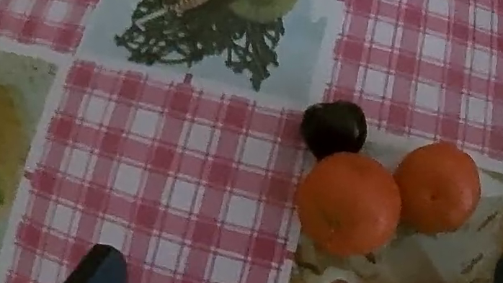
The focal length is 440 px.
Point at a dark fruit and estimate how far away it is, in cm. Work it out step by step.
Location: (333, 126)
Edges: (301, 135), (365, 122)
Apparent size = sqrt((365 - 301)^2 + (135 - 122)^2) = 65 px
Physical size: about 2.6 cm
Depth = focal length * physical size / apparent size = 440 * 2.6 / 65 = 17.6 cm
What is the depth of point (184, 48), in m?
0.20
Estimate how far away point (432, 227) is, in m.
0.17
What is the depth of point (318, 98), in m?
0.20
